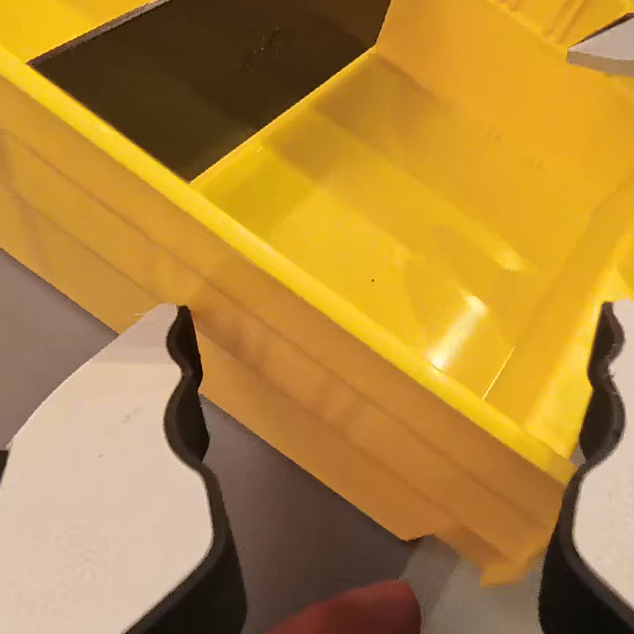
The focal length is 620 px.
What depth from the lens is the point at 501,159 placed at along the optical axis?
0.920 ft

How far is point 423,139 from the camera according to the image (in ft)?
0.902

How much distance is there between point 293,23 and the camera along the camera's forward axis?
0.216m

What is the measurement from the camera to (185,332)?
122 millimetres

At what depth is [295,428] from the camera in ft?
0.528

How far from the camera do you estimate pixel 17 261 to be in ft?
0.689

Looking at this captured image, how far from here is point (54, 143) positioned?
0.407 ft

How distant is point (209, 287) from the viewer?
12.9 centimetres
